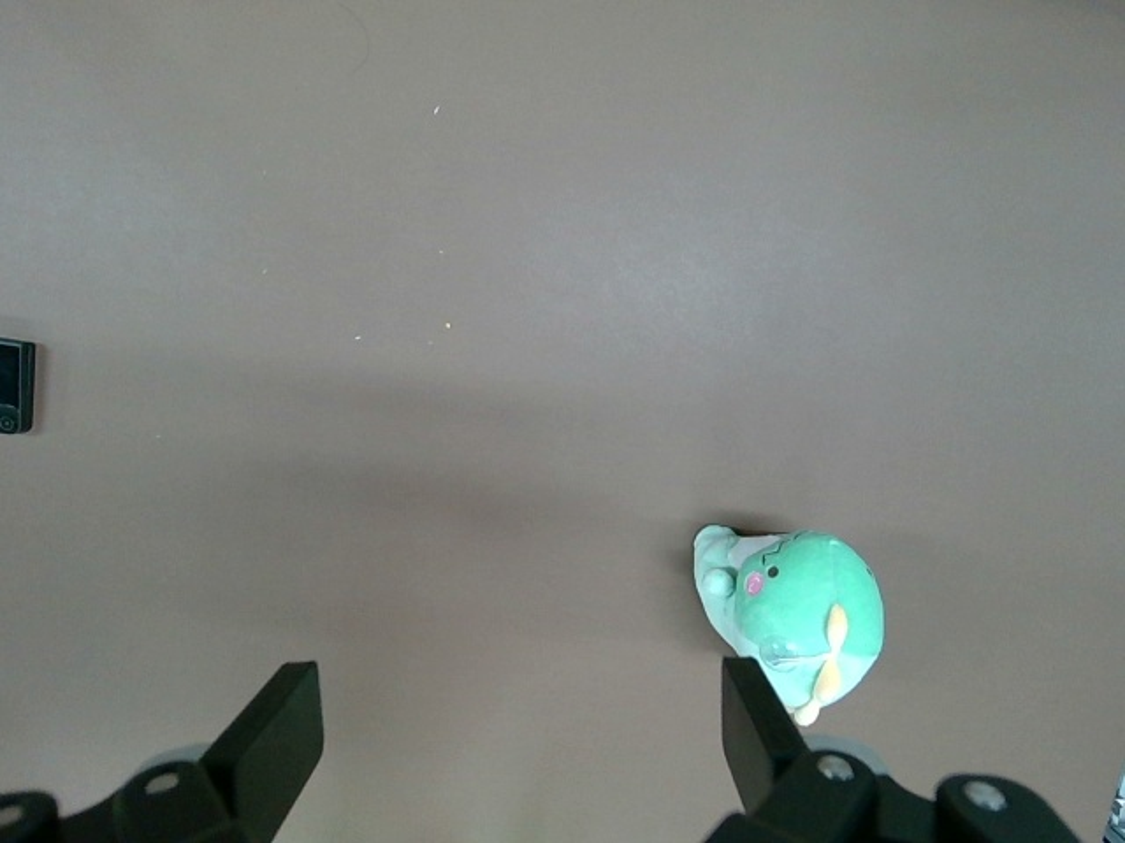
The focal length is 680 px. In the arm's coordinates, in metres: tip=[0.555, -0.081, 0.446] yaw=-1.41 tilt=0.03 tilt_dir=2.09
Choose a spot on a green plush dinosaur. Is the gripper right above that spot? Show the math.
Green plush dinosaur: at (795, 605)
Where the gripper would land: (564, 427)
Offset right in the image: about 0.158 m
Offset up in the image: about -0.101 m
Image right, in the arm's axes = (cos(yaw), sin(yaw)) = (cos(-1.41), sin(-1.41)) = (0.160, -0.987)
Image up, in the arm's axes = (-sin(yaw), cos(yaw)) = (0.987, 0.160)
Move = offset right * image right + offset up * image up = 0.158 * (0.160, -0.987) + (-0.101) * (0.987, 0.160) = (-0.074, -0.172) m
Goal = tip + move = (0.555, -0.081) + (-0.074, -0.172) = (0.481, -0.253) m
Distance to move = sqrt((-0.074)^2 + (-0.172)^2) = 0.187 m
Lined up (within 0.02 m)? 0.187 >= 0.02, so no
